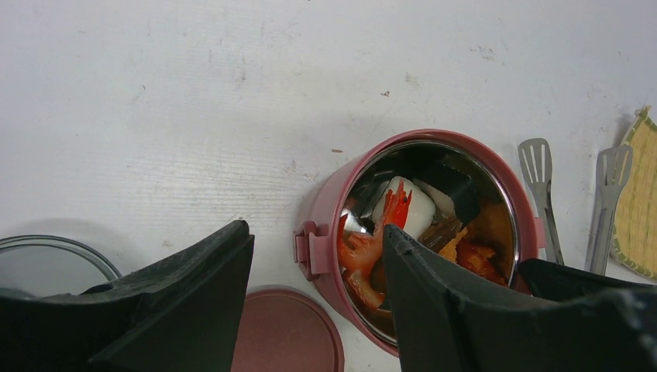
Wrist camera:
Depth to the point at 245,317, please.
It's roughly 324 mm from the lens.
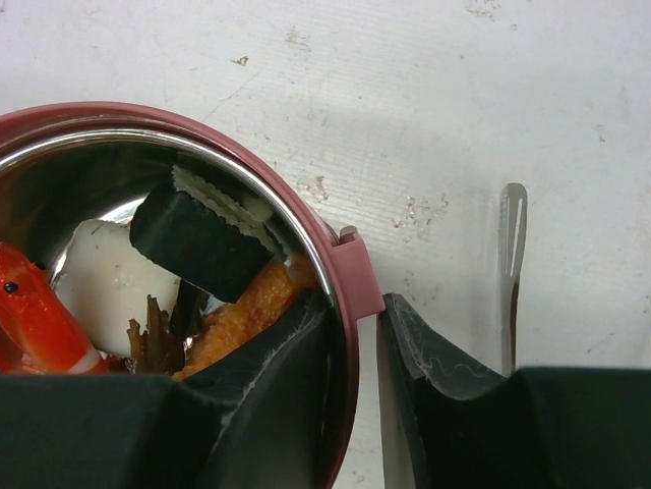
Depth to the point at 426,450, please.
It's roughly 63 mm from the lens.
